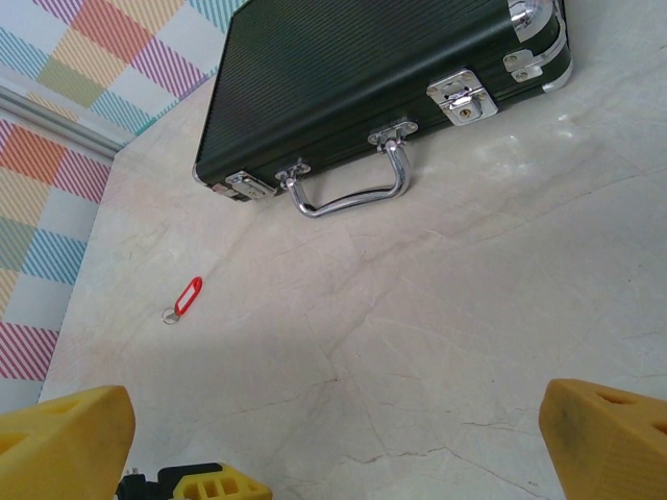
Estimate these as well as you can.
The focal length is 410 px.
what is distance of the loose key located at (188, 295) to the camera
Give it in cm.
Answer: 43.1
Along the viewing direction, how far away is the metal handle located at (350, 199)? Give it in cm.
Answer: 30.1
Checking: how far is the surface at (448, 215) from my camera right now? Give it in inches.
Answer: 9.9
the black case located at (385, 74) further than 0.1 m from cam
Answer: Yep
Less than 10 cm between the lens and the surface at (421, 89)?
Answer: Nope
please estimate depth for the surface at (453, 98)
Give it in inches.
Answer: 9.1
